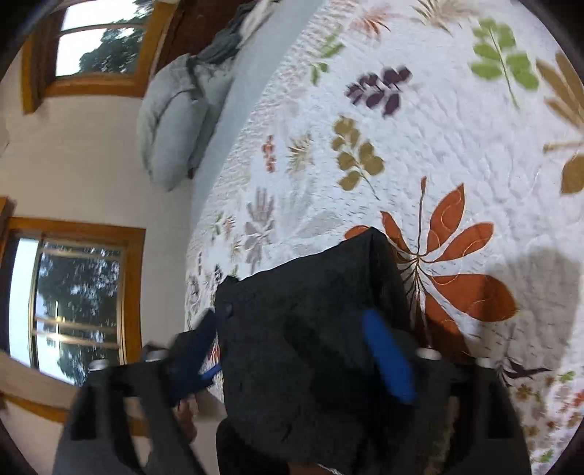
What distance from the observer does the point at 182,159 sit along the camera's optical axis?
1120mm

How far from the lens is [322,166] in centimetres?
26.3

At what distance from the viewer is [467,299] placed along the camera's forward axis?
115 millimetres

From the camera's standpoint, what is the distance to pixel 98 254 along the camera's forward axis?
133.6 centimetres

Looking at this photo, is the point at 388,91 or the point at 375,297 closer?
the point at 375,297

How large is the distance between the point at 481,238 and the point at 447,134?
0.273ft

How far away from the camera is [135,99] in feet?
4.484

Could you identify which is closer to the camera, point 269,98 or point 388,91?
point 388,91

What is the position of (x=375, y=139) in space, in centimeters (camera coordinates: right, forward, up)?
(8.4, 19.2, 10.8)

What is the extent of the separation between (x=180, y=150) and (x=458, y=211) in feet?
4.233

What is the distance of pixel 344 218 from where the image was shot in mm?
228

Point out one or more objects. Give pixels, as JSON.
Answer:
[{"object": "pants", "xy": [310, 329]}]

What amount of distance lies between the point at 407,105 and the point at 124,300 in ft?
6.187

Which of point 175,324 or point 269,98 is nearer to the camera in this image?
point 269,98

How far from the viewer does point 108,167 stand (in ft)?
5.058

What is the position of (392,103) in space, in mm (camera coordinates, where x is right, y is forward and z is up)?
(97, 168, 139)

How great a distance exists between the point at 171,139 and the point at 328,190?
1.133m

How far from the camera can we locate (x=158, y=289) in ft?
4.934
